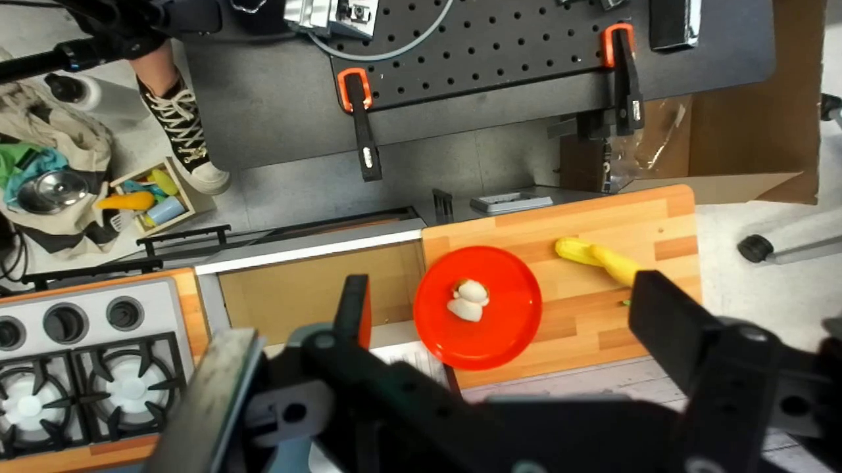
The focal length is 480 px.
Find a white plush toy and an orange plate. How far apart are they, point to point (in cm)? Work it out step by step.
White plush toy: pixel (468, 300), depth ~ 68.9 cm
Orange plate: pixel (510, 326), depth ~ 71.4 cm
Offset across the image ~ 7.6 cm
Depth offset = 71.4 - 68.9 = 2.5 cm
Distance = sqrt(offset across the image**2 + depth offset**2) = sqrt(7.6**2 + 2.5**2) = 8.0 cm
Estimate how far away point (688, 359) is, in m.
0.125
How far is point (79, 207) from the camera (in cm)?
111.8
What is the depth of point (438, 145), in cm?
130.0
